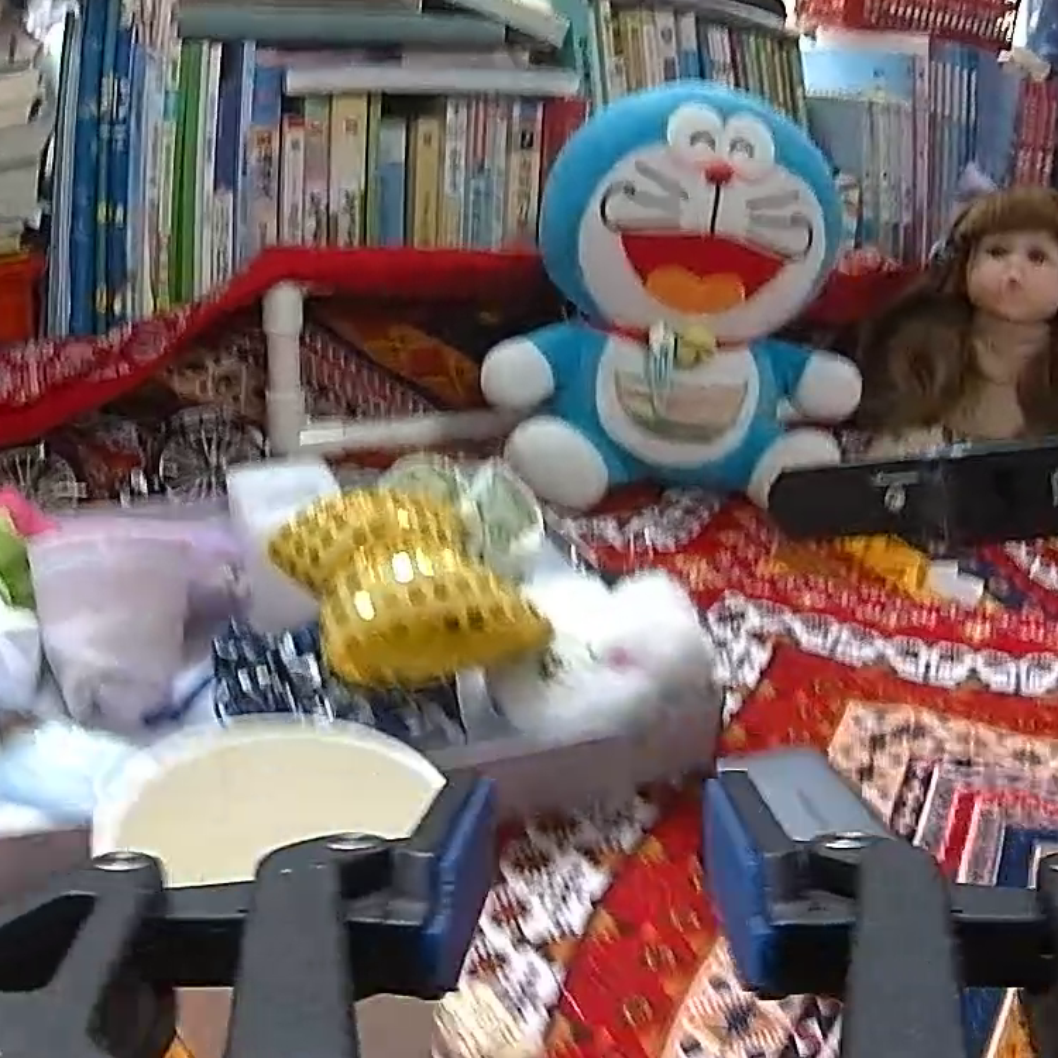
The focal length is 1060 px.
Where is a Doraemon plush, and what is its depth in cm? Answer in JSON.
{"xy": [686, 206], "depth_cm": 54.2}
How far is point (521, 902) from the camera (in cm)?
31.4
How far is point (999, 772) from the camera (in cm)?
39.5
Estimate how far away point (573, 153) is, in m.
0.554
